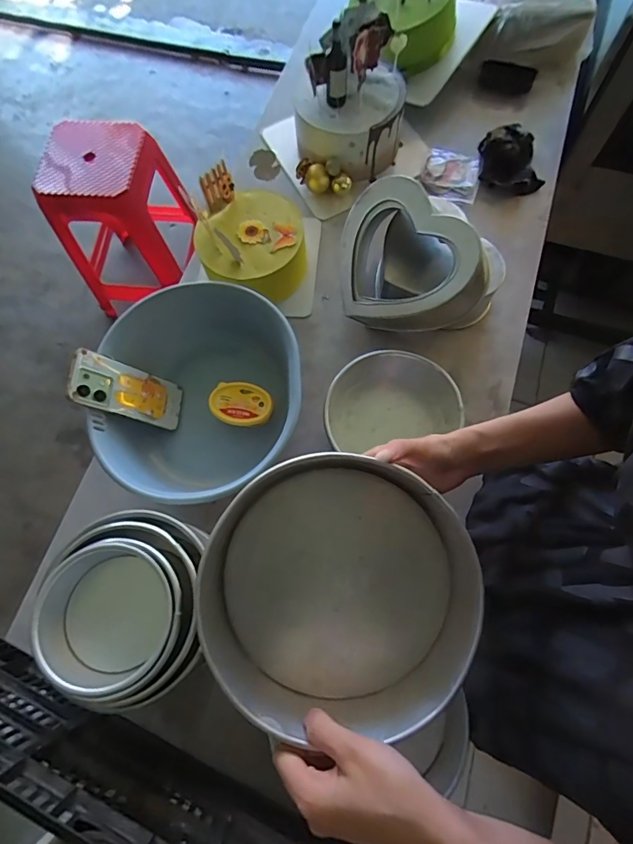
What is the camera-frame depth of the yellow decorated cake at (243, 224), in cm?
70.0
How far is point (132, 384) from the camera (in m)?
0.616
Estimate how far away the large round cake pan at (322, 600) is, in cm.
35.6
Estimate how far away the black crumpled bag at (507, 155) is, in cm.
78.9
